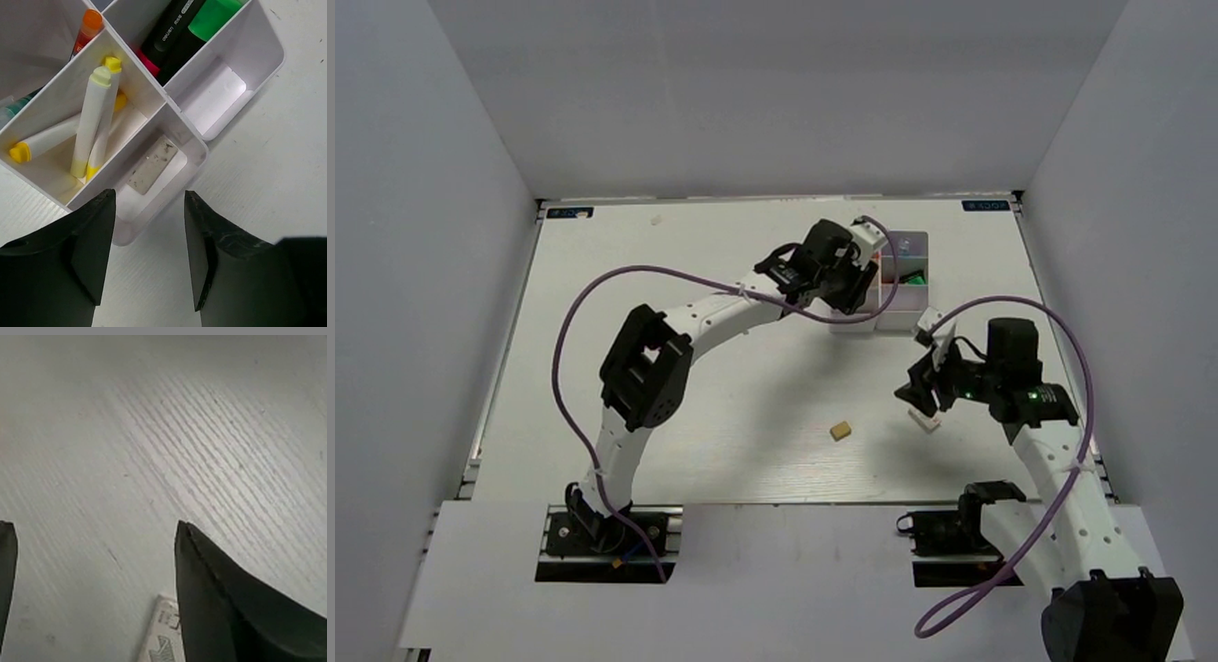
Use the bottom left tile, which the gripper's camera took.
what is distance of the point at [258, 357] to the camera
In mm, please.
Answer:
290 mm
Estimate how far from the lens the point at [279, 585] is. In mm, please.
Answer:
279 mm
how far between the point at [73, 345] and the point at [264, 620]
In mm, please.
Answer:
232 mm
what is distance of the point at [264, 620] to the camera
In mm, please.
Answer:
85 mm
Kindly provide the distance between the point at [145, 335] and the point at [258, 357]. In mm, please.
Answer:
62 mm
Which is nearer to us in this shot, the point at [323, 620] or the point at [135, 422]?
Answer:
The point at [323, 620]
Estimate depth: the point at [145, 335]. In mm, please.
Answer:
287 mm
